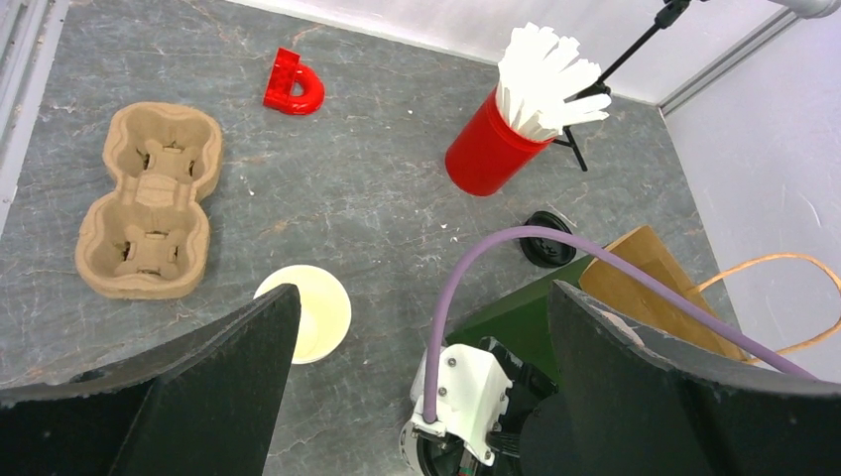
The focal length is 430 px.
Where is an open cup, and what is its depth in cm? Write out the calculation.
Location: (313, 313)
Edges: (284, 268), (332, 350)
Size in pixels = sqrt((332 - 284)^2 + (350 - 268)^2) = 95 px
True size ≈ 8.7 cm
Distance = focal length * true size / size in pixels = 430 * 8.7 / 95 = 39.4 cm
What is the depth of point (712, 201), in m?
0.905
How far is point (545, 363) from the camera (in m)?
0.391
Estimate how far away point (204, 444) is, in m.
0.085
